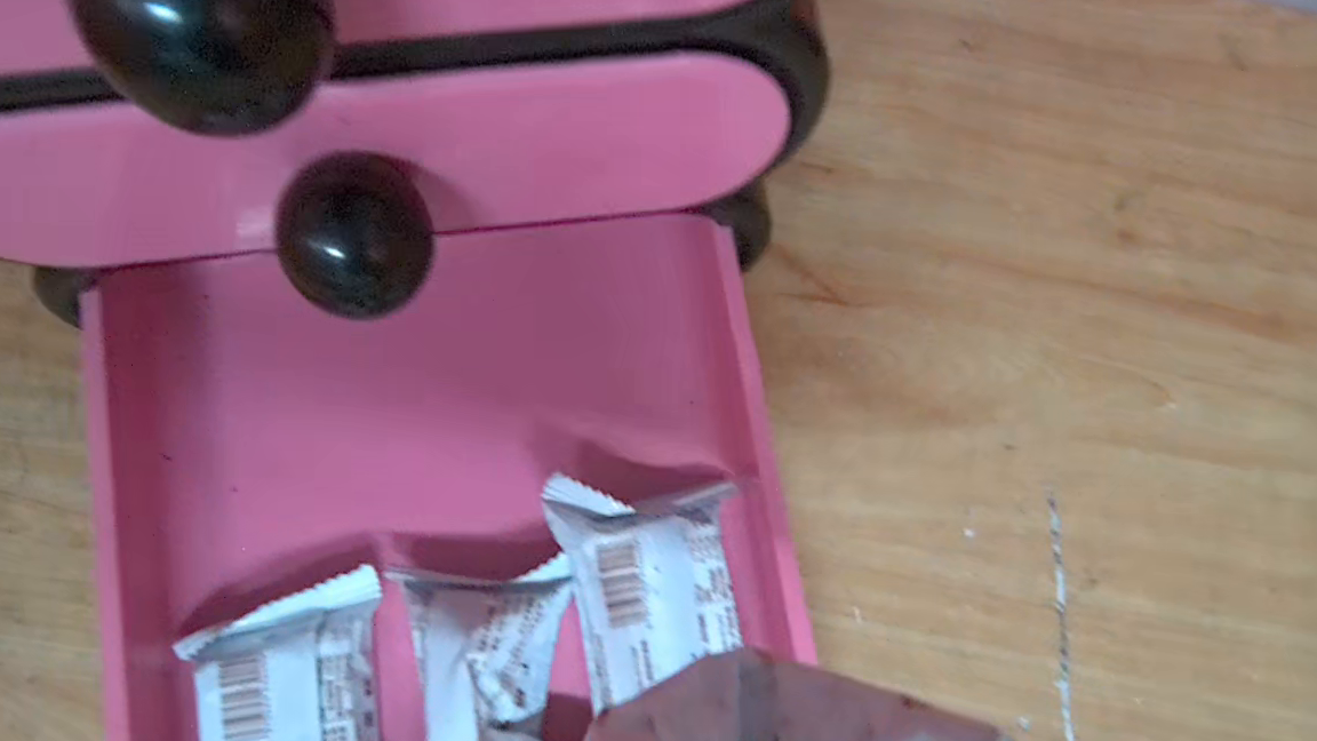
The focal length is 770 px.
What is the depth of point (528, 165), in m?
0.164
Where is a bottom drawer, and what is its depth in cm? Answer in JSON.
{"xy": [305, 443], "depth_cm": 24.0}
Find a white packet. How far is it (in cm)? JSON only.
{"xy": [656, 599], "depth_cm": 21.2}
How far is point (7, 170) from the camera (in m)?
0.147
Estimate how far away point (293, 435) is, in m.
0.240
